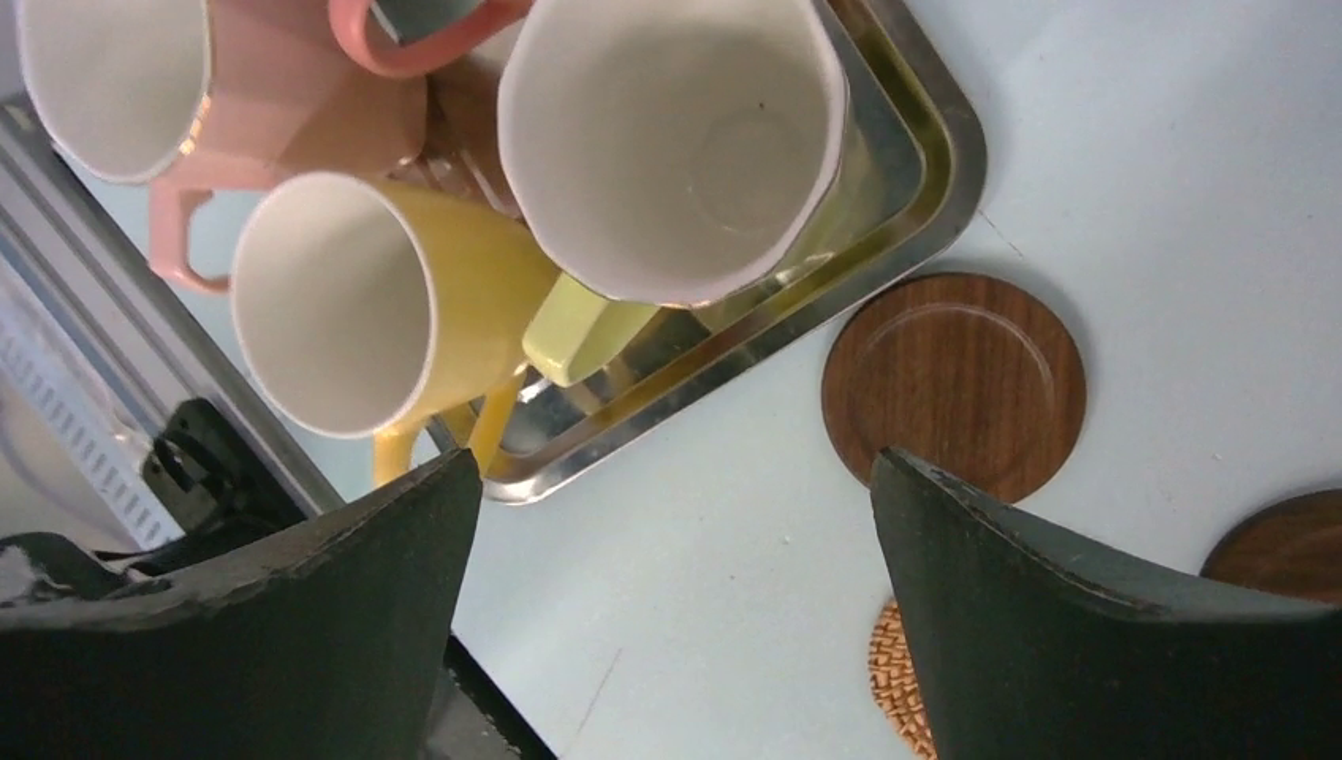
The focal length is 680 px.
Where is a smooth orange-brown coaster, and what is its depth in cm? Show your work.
Pixel: (953, 383)
Opposite edges: (826, 366), (1085, 401)
Size in pixels = sqrt((1085 - 826)^2 + (401 - 366)^2) = 261 px
Actual size: about 8.9 cm
Depth = focal length * actual size / size in pixels = 680 * 8.9 / 261 = 23.2 cm
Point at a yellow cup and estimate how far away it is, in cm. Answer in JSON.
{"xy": [393, 281], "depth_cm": 25.7}
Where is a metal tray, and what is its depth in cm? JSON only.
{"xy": [697, 347], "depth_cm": 27.6}
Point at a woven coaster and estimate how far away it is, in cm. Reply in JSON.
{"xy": [896, 695], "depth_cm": 27.5}
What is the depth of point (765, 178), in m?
0.253
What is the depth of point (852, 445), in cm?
26.2
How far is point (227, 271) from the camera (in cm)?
35.7
